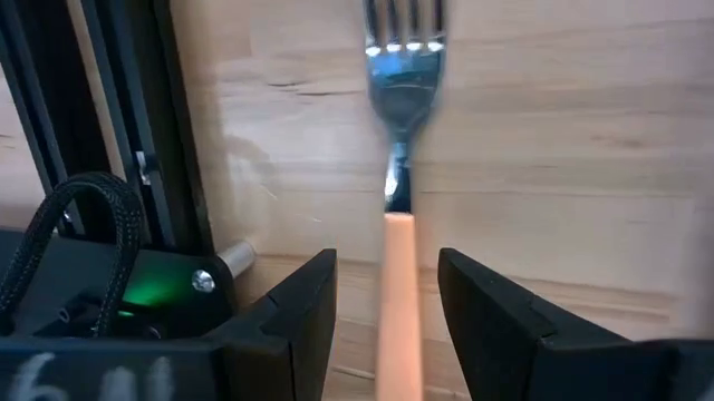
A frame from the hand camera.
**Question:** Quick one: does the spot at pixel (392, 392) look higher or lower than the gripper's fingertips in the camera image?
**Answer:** lower

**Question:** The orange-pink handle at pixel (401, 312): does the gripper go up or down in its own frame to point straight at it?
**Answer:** down

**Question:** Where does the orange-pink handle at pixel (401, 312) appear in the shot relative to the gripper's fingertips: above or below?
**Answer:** below

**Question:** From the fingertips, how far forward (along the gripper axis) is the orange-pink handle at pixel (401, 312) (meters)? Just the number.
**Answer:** 0.013

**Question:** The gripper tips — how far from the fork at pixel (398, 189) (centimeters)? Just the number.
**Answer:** 2.6

